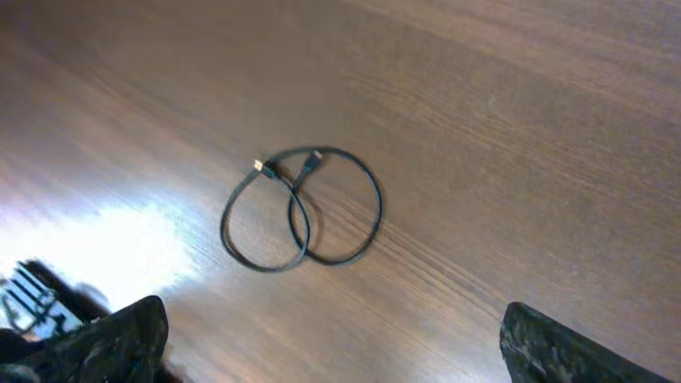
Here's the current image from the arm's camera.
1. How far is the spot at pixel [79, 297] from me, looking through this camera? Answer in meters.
roughly 0.561 m
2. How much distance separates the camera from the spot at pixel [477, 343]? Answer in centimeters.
roughly 39.2 cm
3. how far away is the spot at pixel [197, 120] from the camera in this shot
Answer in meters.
roughly 0.522 m
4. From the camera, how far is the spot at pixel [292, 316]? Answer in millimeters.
roughly 456 mm
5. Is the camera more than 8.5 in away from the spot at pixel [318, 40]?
yep
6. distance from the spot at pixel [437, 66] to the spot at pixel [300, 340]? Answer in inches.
roughly 15.4 in
